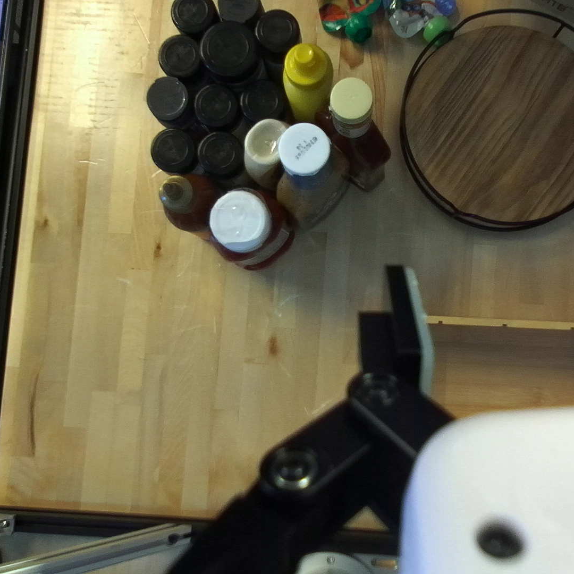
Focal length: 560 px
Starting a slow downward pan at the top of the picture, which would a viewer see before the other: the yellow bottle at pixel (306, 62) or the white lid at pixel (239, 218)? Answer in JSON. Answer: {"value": "the yellow bottle"}
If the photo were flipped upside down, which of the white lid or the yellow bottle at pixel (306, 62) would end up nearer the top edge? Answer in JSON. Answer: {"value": "the white lid"}
